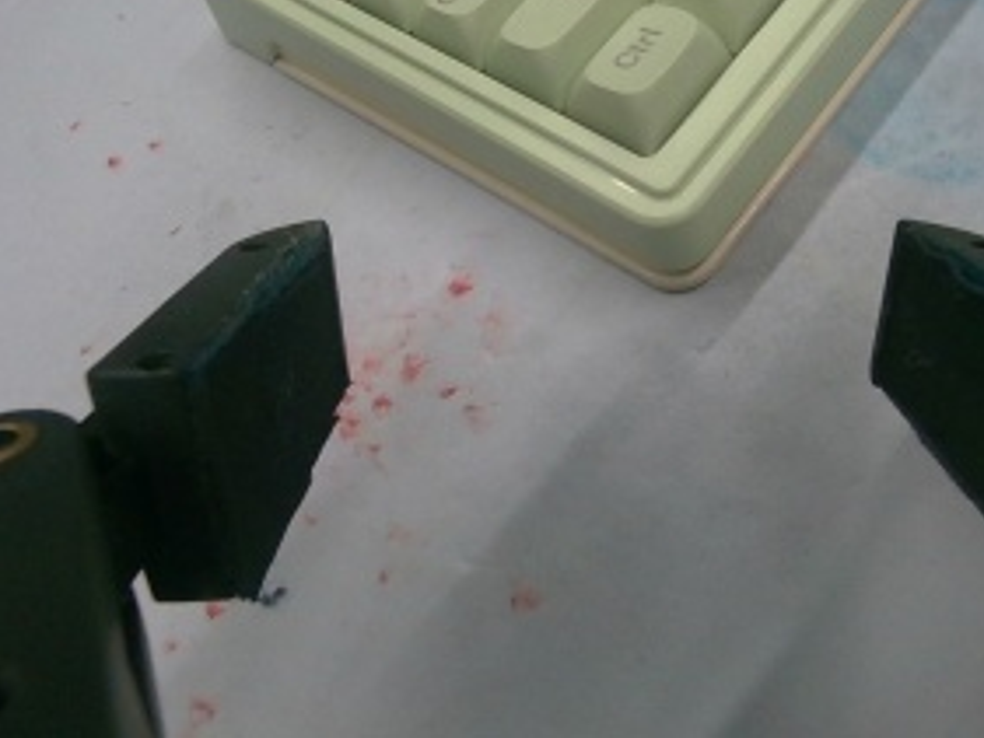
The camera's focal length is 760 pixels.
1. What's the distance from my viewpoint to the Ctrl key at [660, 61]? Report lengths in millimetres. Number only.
116
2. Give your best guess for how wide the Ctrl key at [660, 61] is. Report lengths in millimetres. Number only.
22
